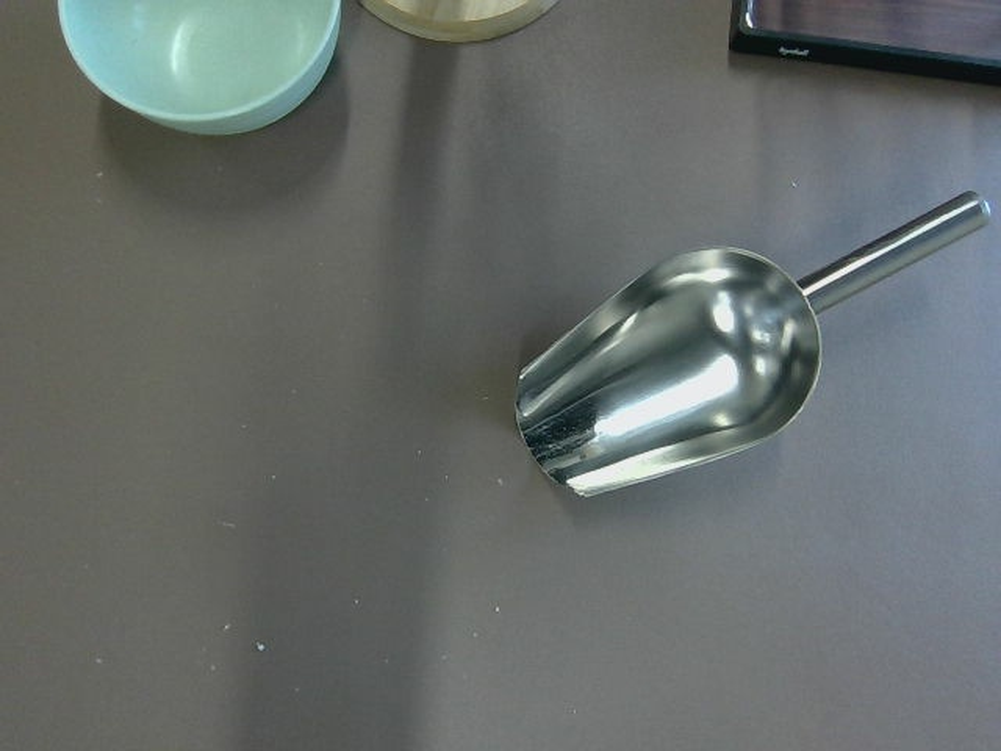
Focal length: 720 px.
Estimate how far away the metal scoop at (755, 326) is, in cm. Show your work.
Real size ≈ 8.8 cm
Edge pixels: (731, 247), (786, 425)
Size in pixels = √((786 - 731)² + (425 - 247)²) = 186 px
Depth = focal length × real size / size in pixels = 720 × 8.8 / 186 = 34.1 cm
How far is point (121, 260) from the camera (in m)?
0.38
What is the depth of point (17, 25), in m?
0.40
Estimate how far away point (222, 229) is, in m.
0.38
